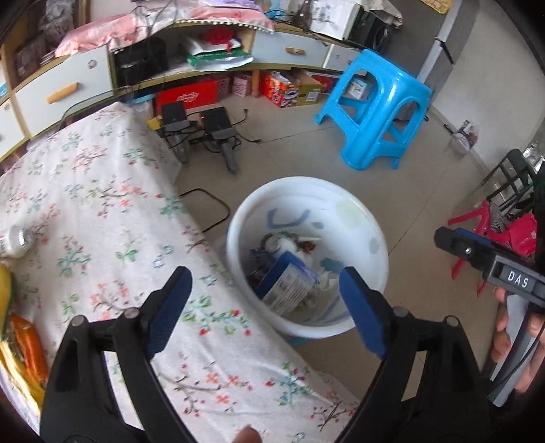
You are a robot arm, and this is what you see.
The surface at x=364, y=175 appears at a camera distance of 79.6cm.
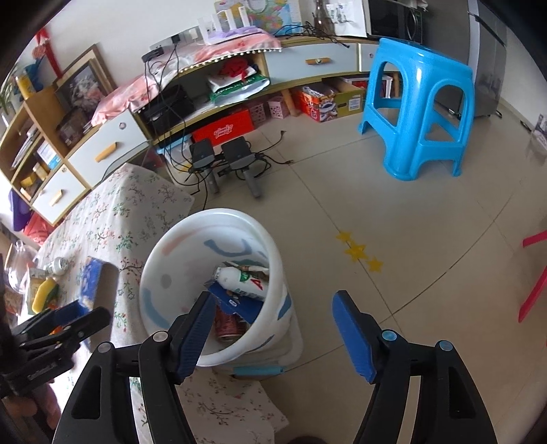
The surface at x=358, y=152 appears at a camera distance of 71.3cm.
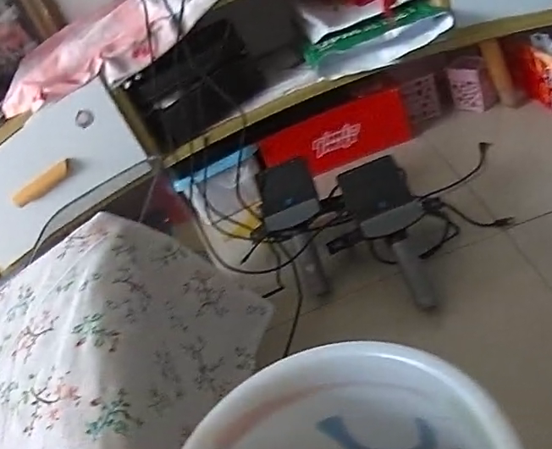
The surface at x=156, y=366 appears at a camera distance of 36.8cm.
